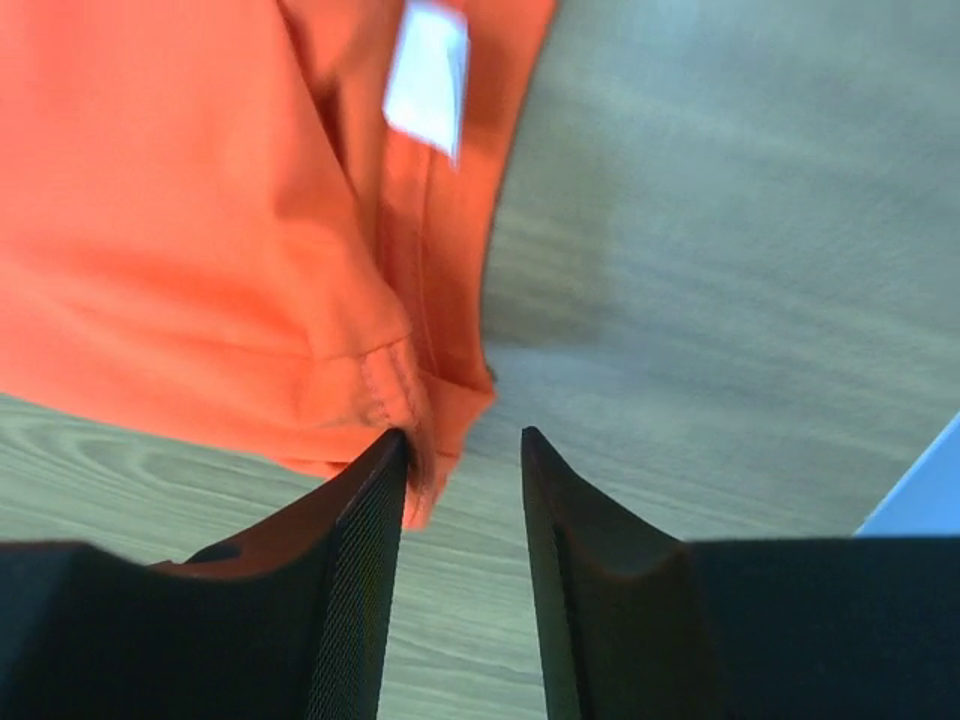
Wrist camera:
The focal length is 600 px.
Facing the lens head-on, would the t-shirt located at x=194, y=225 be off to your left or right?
right
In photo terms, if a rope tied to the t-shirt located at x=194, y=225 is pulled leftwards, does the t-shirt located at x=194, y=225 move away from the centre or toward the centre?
away from the centre
